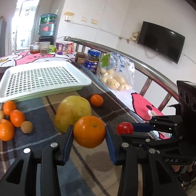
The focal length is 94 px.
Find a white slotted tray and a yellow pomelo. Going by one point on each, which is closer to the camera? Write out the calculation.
White slotted tray: at (41, 78), depth ≈ 31.5 cm
Yellow pomelo: at (73, 111), depth ≈ 15.7 cm
Depths: 15.7 < 31.5
Closer: yellow pomelo
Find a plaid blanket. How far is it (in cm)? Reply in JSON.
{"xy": [41, 135], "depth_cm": 16.8}
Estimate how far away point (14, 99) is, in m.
0.18
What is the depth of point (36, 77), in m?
0.32
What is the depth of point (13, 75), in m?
0.29
